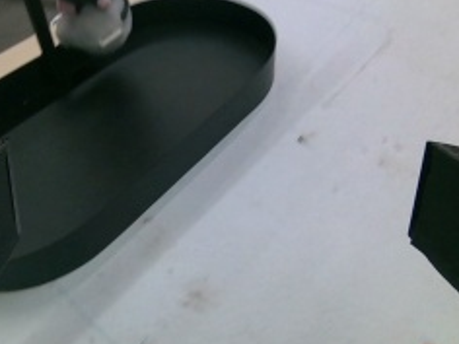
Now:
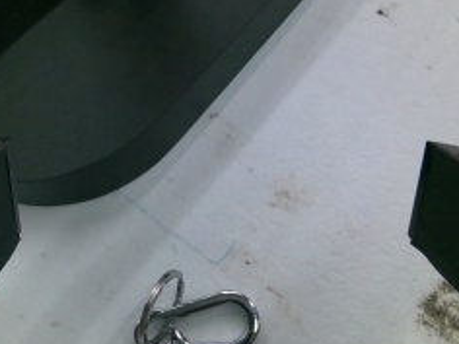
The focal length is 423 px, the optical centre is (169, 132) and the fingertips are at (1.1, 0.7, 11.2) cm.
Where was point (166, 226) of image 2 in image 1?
[89, 318]
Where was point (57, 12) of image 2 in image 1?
[32, 120]
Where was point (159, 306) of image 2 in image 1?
out of view
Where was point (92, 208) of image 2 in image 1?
[27, 297]
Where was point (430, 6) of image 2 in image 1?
[342, 137]
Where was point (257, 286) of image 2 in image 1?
out of view
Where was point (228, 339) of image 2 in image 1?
out of view
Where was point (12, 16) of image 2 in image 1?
out of view
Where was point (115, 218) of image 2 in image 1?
[45, 308]
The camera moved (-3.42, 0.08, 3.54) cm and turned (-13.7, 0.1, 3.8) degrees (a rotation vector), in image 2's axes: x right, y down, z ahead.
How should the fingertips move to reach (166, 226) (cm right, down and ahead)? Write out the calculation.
Same point in image 1: (89, 318)
Lens distortion: small
With the camera's turn undone = (89, 318) rotated by (13.7, -0.1, -3.8) degrees = (102, 211)
Parallax in x = 102 - 166 = -64 px
Pixels from centre = 102 - 169 = -67 px
Depth = (focal length * move right - pixels from centre * move ahead) / parallax = (423 * (-3.42) - (-67) * 3.54) / (-64) = (-1446.66 - (-237.18)) / (-64) = -1209.48 / (-64) = 18.9 cm
Right of the camera = (x - centre x) * depth / focal length = (166 - 169) * 18.9 / 423 = -0.1 cm
Down from the camera = (y - centre y) * depth / focal length = (226 - 132) * 18.9 / 423 = 4.2 cm
From the fingertips = (right, down, depth) - fingertips = (-0.1, 4.2, 18.9) - (1.1, 0.7, 11.2) = (-1.2, 3.5, 7.7) cm
Is that point where the fingertips would close? no
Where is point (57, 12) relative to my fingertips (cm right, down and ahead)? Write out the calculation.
Same point in image 1: (32, 120)
Lens distortion: small
With the camera's turn undone = (32, 120) rotated by (13.7, -0.1, -3.8) degrees = (23, 26)
Parallax in x = 23 - 57 = -34 px
Pixels from centre = 23 - 169 = -146 px
Depth = (focal length * move right - pixels from centre * move ahead) / parallax = (423 * (-3.42) - (-146) * 3.54) / (-34) = (-1446.66 - (-516.84)) / (-34) = -929.82 / (-34) = 27.3 cm
Right of the camera = (x - centre x) * depth / focal length = (57 - 169) * 27.3 / 423 = -7.2 cm
Down from the camera = (y - centre y) * depth / focal length = (12 - 132) * 27.3 / 423 = -7.7 cm
From the fingertips = (right, down, depth) - fingertips = (-7.2, -7.7, 27.3) - (1.1, 0.7, 11.2) = (-8.3, -8.4, 16.1) cm
Is that point where the fingertips would close? no
